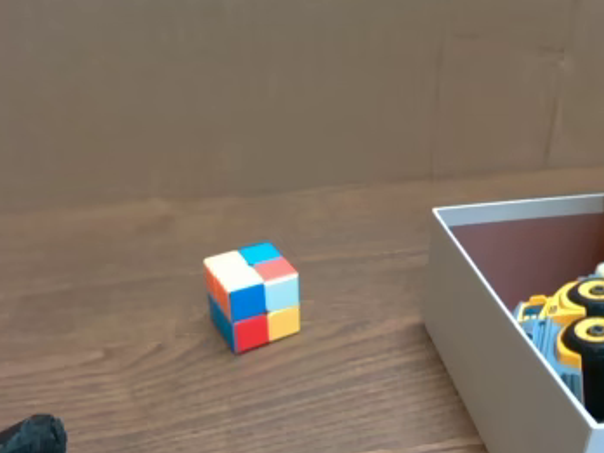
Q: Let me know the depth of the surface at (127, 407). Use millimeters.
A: 343
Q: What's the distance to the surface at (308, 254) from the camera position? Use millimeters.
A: 497
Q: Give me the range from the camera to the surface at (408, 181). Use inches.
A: 25
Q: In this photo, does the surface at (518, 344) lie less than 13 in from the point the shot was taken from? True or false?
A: True
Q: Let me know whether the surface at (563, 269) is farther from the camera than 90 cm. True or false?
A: False
